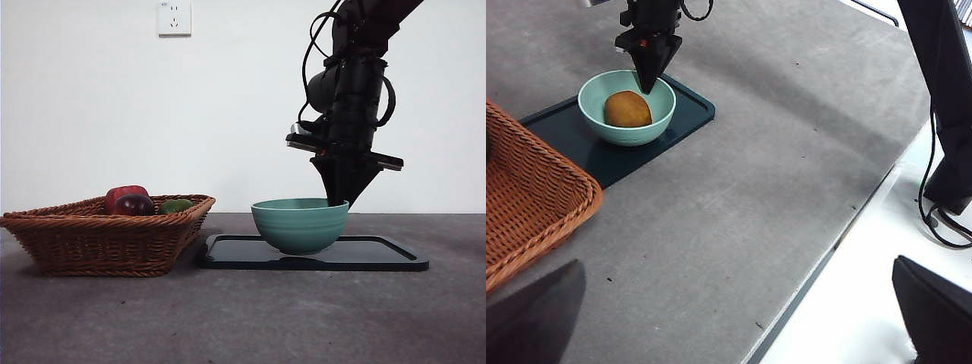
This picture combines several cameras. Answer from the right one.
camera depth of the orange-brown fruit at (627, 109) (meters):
0.542
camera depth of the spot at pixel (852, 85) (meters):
0.768
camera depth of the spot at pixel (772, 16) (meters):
0.920
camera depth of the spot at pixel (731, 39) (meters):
0.817
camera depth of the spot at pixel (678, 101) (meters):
0.648
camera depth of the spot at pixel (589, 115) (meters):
0.542
